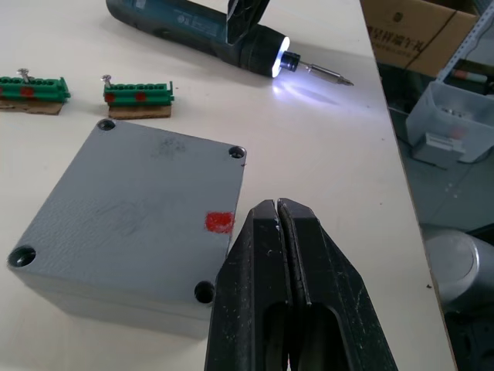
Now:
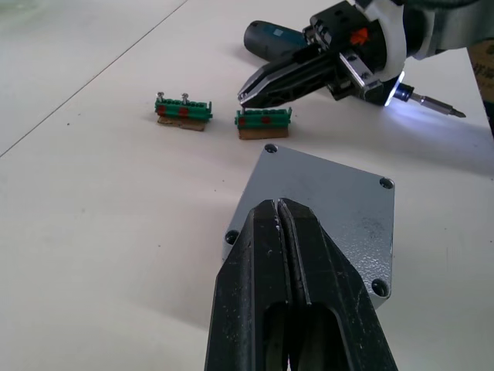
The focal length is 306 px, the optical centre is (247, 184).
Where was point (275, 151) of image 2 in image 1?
[111, 127]
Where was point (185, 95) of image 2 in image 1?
[24, 70]
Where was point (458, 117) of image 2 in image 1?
[346, 85]
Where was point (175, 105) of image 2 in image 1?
[14, 84]
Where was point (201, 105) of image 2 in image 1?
[50, 82]
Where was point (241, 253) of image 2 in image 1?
on the gripper
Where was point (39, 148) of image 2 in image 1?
out of view
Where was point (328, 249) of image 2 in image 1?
on the gripper
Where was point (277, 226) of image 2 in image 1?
on the gripper
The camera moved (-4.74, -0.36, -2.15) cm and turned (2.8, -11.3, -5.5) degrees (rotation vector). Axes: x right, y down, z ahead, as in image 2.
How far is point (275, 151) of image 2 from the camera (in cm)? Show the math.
Match in image 1: (111, 127)
Lens distortion: small
Corrected for the turn = (111, 127) rotated by (-2.8, 11.3, 5.5) degrees = (184, 136)
Parallax in x = 184 - 275 = -91 px
Pixels from centre = 184 - 247 = -63 px
Depth = (focal length × move right - pixels from centre × move ahead) / parallax = (306 × (-4.74) - (-63) × (-2.15)) / (-91) = (-1450.44 - 135.45) / (-91) = -1585.89 / (-91) = 17.4 cm
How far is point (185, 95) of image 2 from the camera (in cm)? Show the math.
Match in image 1: (24, 70)
Lens distortion: small
Corrected for the turn = (24, 70) rotated by (-2.8, 11.3, 5.5) degrees = (118, 82)
Parallax in x = 118 - 185 = -67 px
Pixels from centre = 118 - 247 = -129 px
Depth = (focal length × move right - pixels from centre × move ahead) / parallax = (306 × (-4.74) - (-129) × (-2.15)) / (-67) = (-1450.44 - 277.35) / (-67) = -1727.79 / (-67) = 25.8 cm
